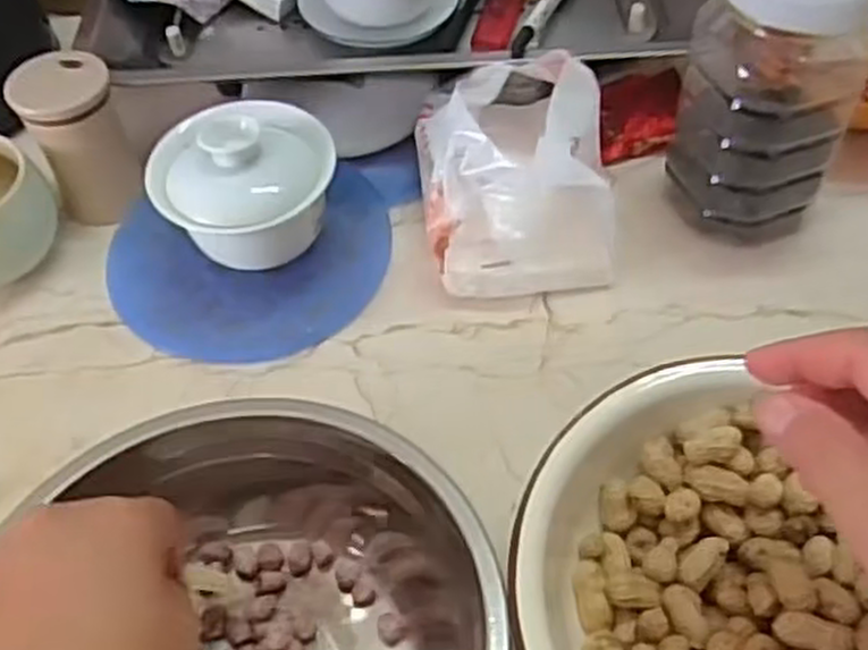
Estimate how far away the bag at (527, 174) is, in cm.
48.2
